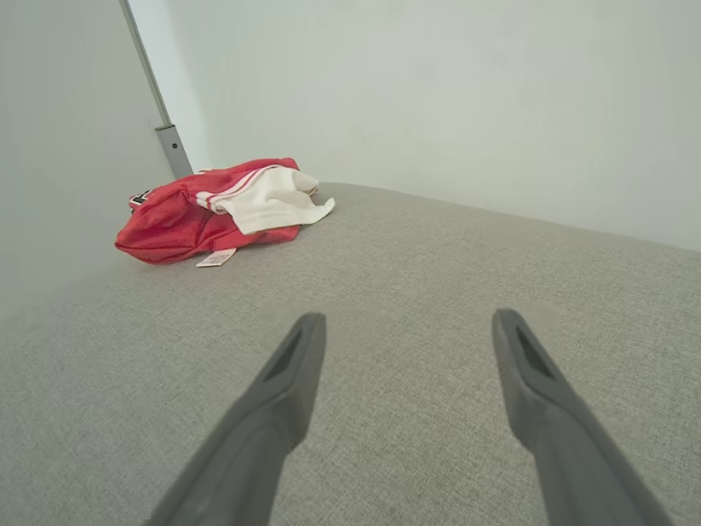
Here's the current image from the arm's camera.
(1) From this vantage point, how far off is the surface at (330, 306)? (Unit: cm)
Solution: Roughly 31.2 cm.
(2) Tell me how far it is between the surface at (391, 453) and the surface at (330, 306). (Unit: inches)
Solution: Roughly 5.4 in.
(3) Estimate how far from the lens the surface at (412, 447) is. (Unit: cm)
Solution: Roughly 19.3 cm.
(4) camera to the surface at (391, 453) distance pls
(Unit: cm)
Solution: Roughly 19.4 cm.
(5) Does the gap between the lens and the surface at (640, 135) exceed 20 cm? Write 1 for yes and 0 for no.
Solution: 1
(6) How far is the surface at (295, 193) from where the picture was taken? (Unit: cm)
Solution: Roughly 48.1 cm.
